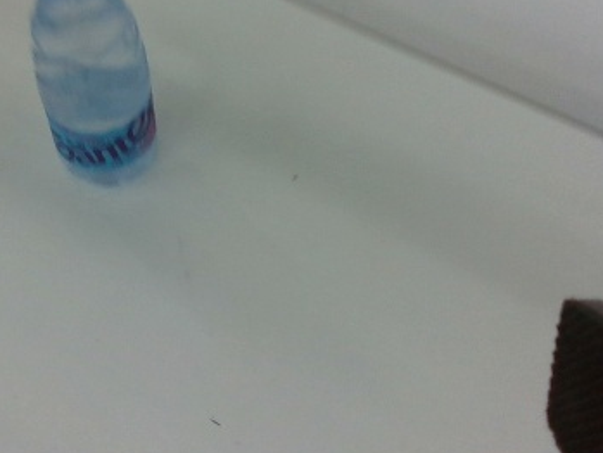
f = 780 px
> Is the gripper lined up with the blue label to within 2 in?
no
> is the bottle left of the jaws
yes
